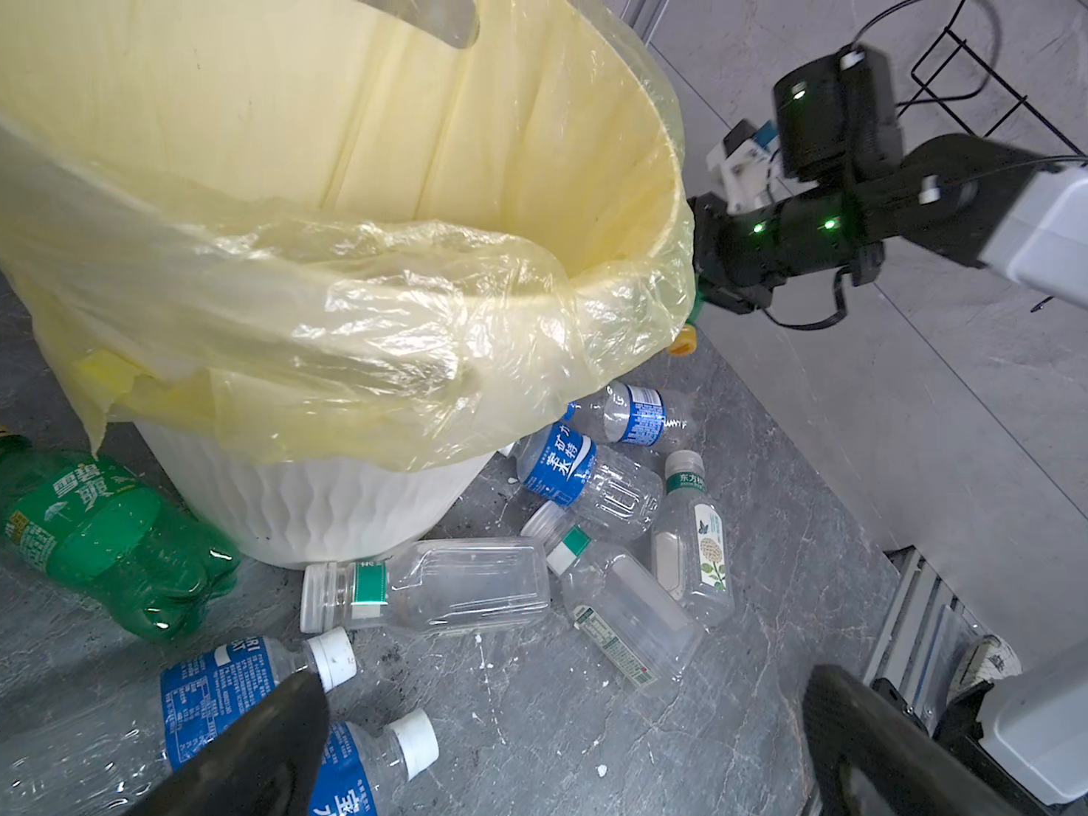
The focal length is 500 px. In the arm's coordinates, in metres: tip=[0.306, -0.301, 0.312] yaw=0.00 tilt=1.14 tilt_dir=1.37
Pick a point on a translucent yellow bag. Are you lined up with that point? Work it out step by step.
Translucent yellow bag: pixel (335, 322)
Spot straight below the gripper: (389, 774)
Gap right in the image: about -0.058 m
Gap up in the image: about 0.071 m
Image right, in the arm's axes = (cos(yaw), sin(yaw)) = (cos(0.00), sin(0.00)) = (1.000, 0.000)
Image up, in the arm's axes = (-sin(yaw), cos(yaw)) = (0.000, 1.000)
Move = gap right * image right + gap up * image up = -0.058 * (1.000, 0.000) + 0.071 * (0.000, 1.000) = (-0.058, 0.071) m
Target = tip + move = (0.306, -0.301) + (-0.058, 0.071) = (0.248, -0.230) m
Length of the move = sqrt((-0.058)^2 + 0.071^2) = 0.092 m
Lined up (within 0.02 m)? 0.092 >= 0.02, so no
